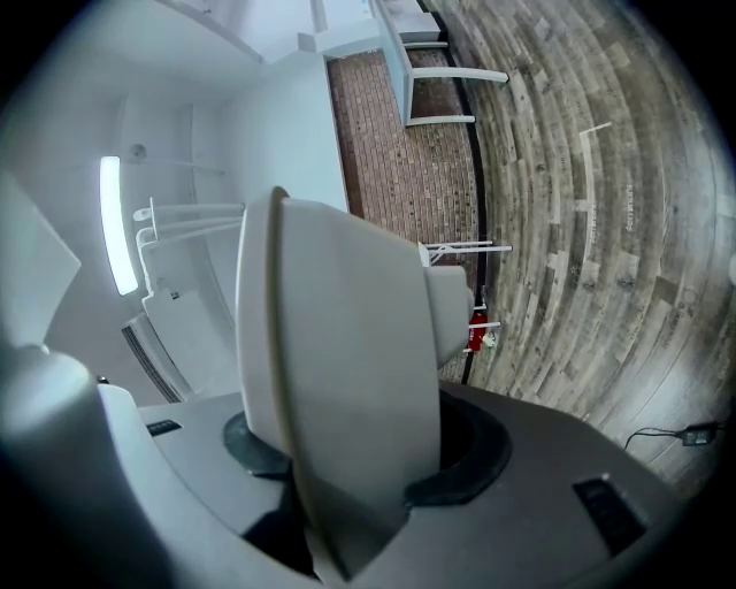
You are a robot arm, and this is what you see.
Depth check: which is nearer the camera, the point at (459, 147) or the point at (245, 174)?
the point at (459, 147)
Which one is farther, camera-wise: the point at (447, 168) or the point at (292, 192)?
the point at (292, 192)
Please report the distance between the lens and the point at (277, 180).
1.65 m
Need depth of the point at (395, 226) from the camera.
1.76 m
Please estimate how far the point at (245, 174) lies from the point at (447, 168).
2.36 m
Give me the range from the camera to the point at (473, 335).
1.81 m
